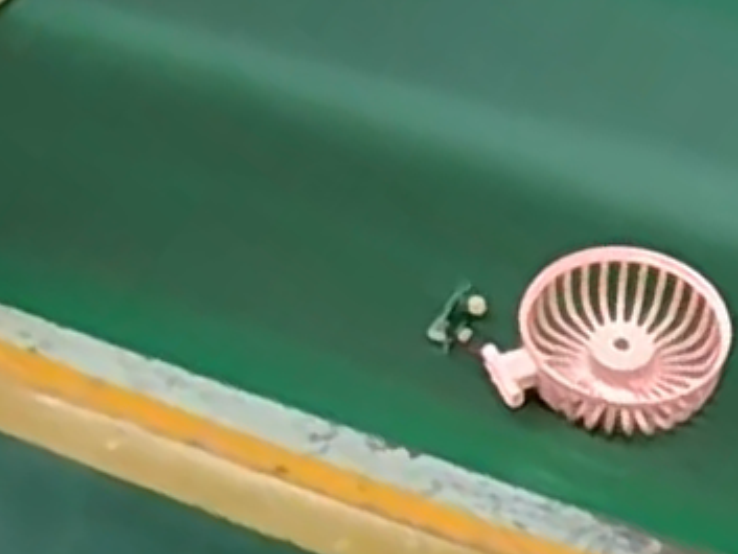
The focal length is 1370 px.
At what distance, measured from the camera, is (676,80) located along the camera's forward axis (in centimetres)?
84.3

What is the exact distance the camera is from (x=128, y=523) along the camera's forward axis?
0.577m

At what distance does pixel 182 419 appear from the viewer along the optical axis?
607 mm

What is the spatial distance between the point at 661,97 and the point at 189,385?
388 mm

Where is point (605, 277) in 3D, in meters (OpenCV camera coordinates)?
(0.109, 0.000, 0.623)

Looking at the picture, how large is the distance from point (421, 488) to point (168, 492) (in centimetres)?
10.7

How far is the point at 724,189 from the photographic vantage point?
2.797ft

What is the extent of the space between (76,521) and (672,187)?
1.498 ft

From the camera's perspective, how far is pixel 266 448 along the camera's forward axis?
0.588 meters

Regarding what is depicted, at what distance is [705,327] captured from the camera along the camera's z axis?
61.0cm

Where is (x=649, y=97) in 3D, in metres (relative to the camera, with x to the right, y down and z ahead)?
(0.178, -0.114, 0.856)

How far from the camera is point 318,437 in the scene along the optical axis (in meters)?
0.592

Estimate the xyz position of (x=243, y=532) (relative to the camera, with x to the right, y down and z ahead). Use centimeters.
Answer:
(-5.1, 10.4, 56.7)

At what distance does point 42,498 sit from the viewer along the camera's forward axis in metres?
0.593

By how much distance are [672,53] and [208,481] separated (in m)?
0.427

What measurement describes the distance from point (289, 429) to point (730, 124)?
0.388 meters

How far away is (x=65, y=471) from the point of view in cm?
59.9

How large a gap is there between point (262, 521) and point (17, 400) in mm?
134
